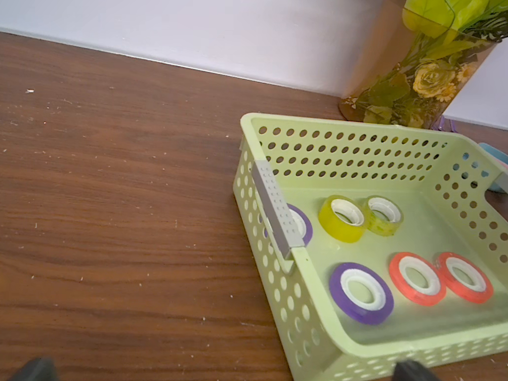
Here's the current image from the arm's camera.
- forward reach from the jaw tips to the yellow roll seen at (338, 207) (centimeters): 25
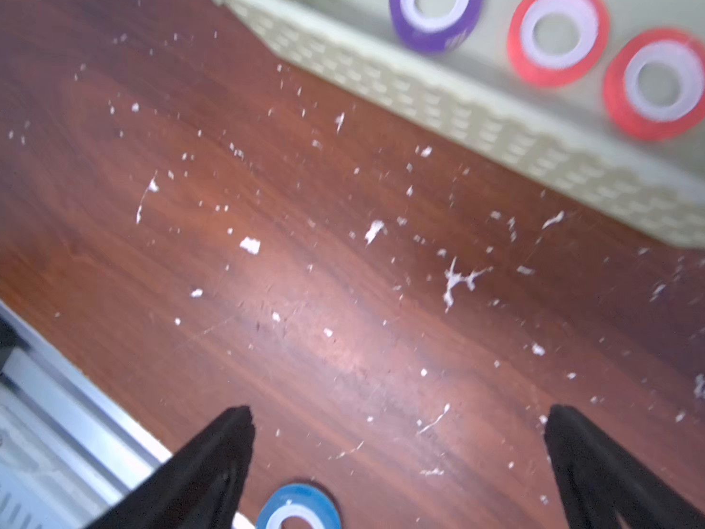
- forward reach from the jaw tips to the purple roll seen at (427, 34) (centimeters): 17
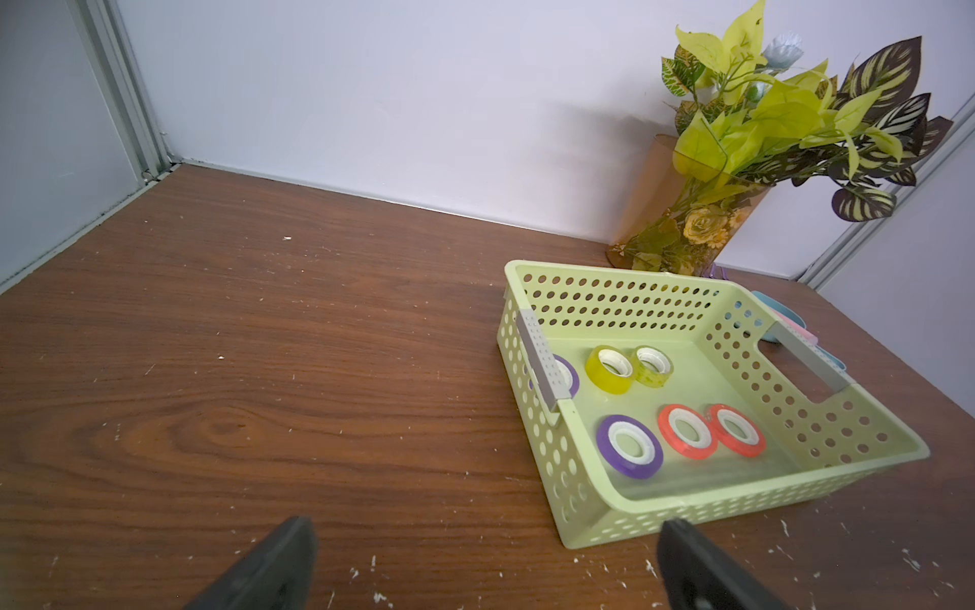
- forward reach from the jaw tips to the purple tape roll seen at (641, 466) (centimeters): 14
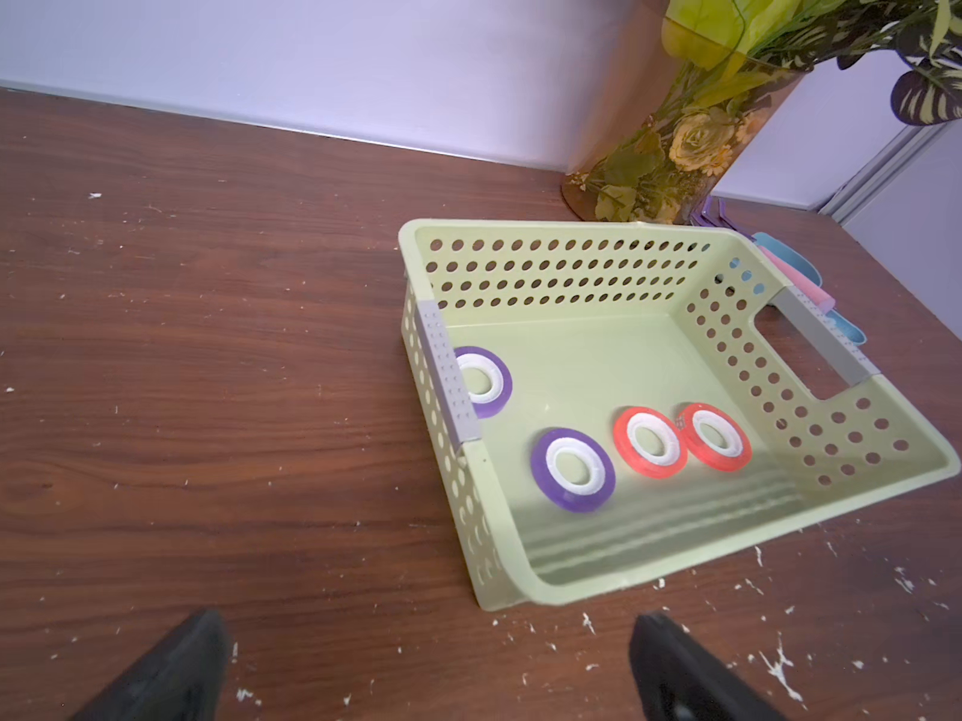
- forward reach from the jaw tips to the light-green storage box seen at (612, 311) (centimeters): 30
